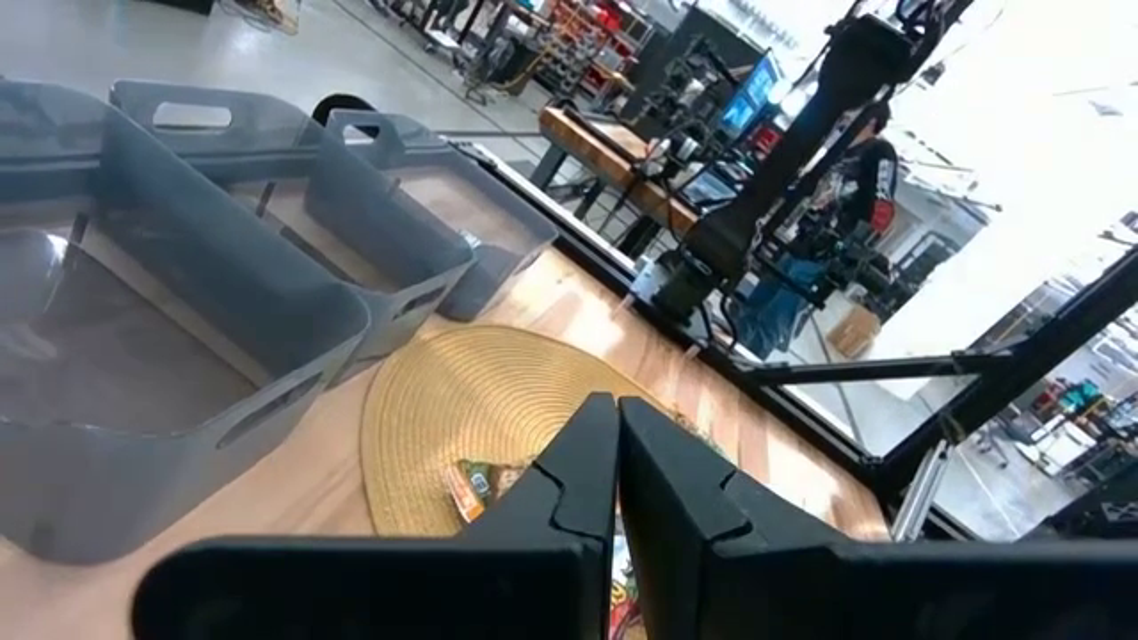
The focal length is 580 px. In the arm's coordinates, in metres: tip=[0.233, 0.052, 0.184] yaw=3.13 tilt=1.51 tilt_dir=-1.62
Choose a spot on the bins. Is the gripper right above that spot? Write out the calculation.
Bins: at (162, 303)
Where the gripper would land: below the picture
Offset right in the picture ~ -0.170 m
Offset up in the picture ~ 0.200 m
Picture right, in the arm's axes = (cos(yaw), sin(yaw)) = (cos(3.13), sin(3.13)) = (-1.000, 0.012)
Picture up, in the arm's axes = (-sin(yaw), cos(yaw)) = (-0.012, -1.000)
Move = offset right * picture right + offset up * picture up = -0.170 * (-1.000, 0.012) + 0.200 * (-0.012, -1.000) = (0.168, -0.202) m
Goal = tip + move = (0.233, 0.052) + (0.168, -0.202) = (0.401, -0.150) m
Distance to move = sqrt(0.168**2 + (-0.202)**2) = 0.263 m
Lined up (within 0.02 m)? 0.263 >= 0.02, so no
